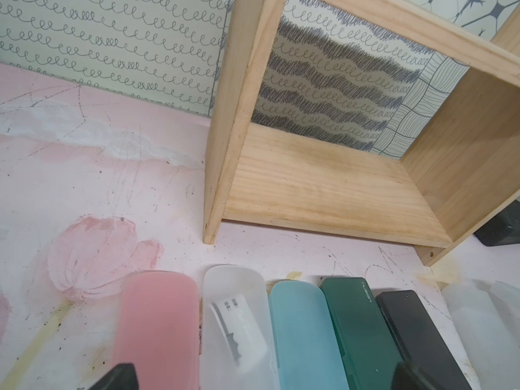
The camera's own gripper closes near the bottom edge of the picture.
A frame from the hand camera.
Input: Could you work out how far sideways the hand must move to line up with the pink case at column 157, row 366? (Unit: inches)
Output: Close to 3.8 inches to the left.
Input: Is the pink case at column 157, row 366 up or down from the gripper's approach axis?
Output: It's down.
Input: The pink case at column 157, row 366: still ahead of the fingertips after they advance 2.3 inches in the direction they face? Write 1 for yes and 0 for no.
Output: 1
